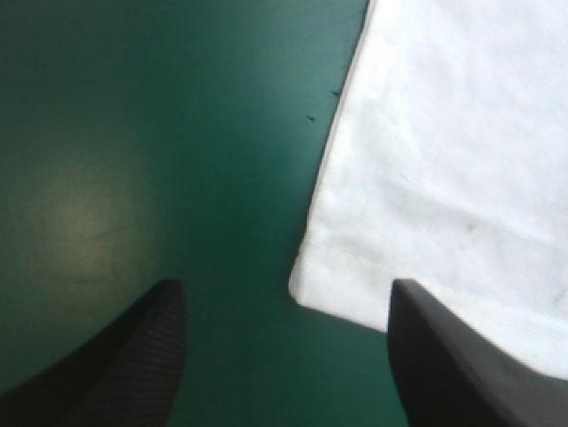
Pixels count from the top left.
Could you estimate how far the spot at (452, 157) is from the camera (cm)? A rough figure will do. 18 centimeters
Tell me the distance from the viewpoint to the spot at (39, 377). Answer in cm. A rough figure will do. 8 centimeters
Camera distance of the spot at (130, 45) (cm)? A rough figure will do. 17 centimeters
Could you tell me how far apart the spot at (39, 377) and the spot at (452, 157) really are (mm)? 155 millimeters
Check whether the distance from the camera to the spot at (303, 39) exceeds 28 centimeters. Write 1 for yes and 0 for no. 0
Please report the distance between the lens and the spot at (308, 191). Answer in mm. 184 millimeters
